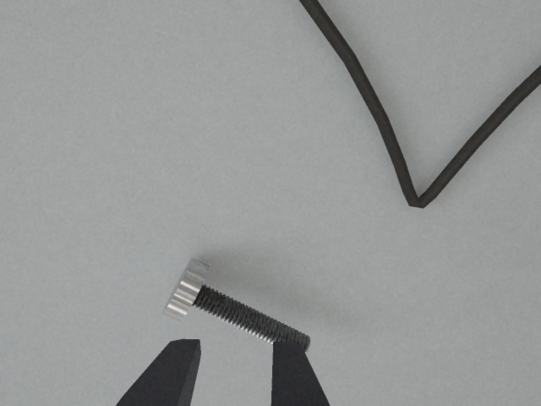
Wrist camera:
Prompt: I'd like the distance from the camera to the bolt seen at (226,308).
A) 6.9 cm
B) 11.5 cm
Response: B) 11.5 cm

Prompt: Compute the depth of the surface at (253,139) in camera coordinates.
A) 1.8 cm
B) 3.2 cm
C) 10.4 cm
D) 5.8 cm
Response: C) 10.4 cm

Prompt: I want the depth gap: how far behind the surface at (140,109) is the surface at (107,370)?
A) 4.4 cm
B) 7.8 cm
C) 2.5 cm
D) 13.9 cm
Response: A) 4.4 cm

